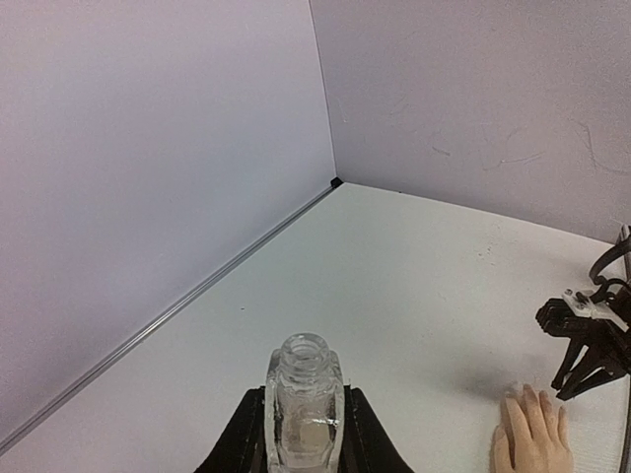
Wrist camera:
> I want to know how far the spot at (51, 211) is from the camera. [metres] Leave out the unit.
0.399
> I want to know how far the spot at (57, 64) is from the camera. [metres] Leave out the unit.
0.349
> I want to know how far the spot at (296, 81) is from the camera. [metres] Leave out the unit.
0.729
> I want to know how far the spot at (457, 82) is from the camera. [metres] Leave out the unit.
0.598
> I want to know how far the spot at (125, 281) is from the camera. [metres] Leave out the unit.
0.521
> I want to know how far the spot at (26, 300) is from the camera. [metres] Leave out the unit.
0.383
